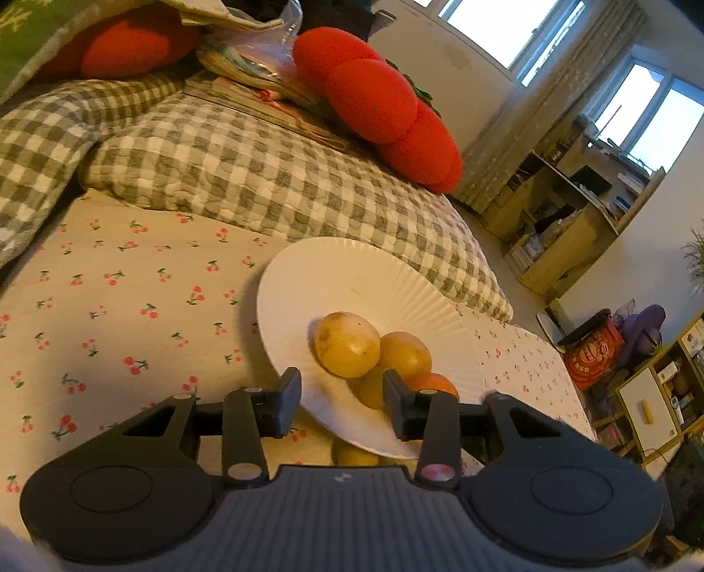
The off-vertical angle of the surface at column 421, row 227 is 69°.
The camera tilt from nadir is 54°.
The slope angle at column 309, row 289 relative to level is 29°.
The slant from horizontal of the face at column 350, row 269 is 31°.
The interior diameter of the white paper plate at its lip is 194 mm.
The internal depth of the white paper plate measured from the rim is 33 mm.
